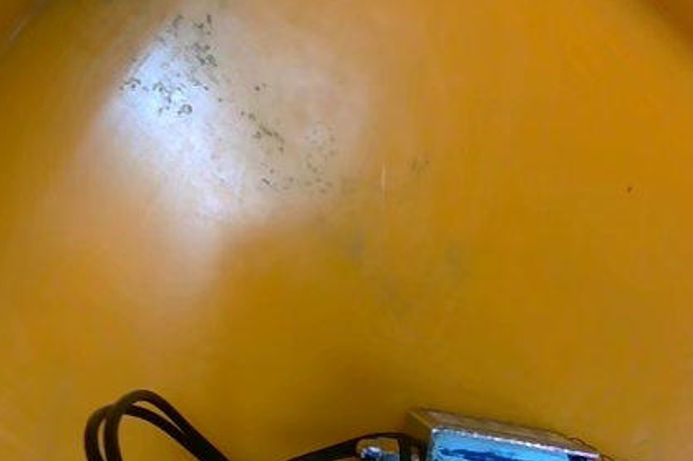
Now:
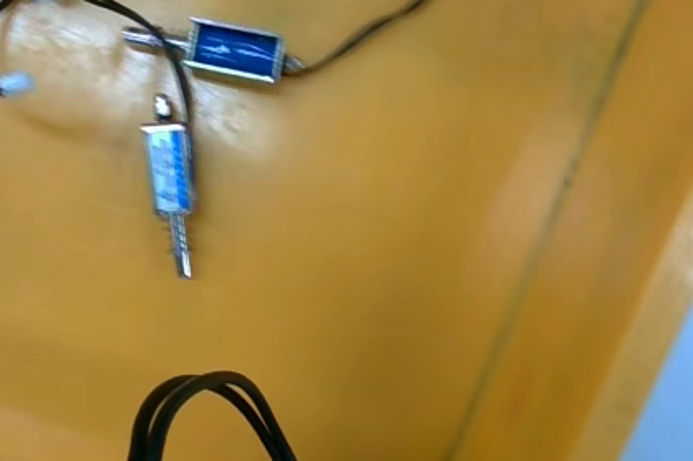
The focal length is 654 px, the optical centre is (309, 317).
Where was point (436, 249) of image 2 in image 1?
out of view
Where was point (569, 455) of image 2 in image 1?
out of view
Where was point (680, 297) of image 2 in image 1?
out of view
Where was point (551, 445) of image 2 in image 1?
out of view
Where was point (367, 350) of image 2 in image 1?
out of view
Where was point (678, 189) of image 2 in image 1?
out of view
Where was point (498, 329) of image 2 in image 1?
out of view
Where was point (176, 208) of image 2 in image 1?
out of view
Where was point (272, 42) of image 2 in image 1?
out of view
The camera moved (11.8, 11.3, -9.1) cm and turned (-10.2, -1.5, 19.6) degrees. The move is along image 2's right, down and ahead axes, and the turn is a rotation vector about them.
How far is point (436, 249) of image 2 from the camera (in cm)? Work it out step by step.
Match in image 1: out of view, so can't triangulate
Depth by eye: about 24.4 cm
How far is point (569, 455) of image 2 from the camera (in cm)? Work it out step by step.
Match in image 1: out of view, so can't triangulate
Depth by eye: about 19.4 cm
